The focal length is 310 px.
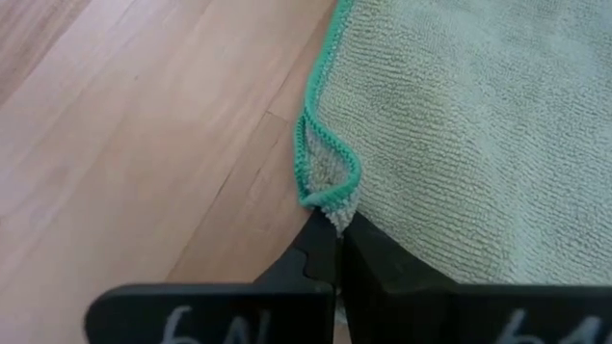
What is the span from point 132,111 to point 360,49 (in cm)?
9.0

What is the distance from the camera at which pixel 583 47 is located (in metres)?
0.123

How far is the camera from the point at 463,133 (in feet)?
0.368

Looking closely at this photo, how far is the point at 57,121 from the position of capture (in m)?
0.114

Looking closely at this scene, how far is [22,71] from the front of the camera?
0.392ft

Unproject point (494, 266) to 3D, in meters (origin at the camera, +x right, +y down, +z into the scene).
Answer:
(0.062, 0.031, 0.102)

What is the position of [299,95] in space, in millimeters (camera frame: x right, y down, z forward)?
(-3, -28, 117)

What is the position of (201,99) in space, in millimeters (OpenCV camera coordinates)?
(-39, -27, 117)

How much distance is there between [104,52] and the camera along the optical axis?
12.2 cm

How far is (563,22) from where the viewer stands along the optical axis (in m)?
0.125

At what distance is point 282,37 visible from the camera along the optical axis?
0.407 feet

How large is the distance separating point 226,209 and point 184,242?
0.056 feet

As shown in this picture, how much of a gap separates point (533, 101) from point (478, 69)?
23 mm

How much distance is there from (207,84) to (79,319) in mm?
89

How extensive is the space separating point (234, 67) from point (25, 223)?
0.294ft

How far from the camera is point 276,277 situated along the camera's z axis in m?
0.061

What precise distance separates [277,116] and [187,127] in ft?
0.107

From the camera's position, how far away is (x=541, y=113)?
0.380 ft
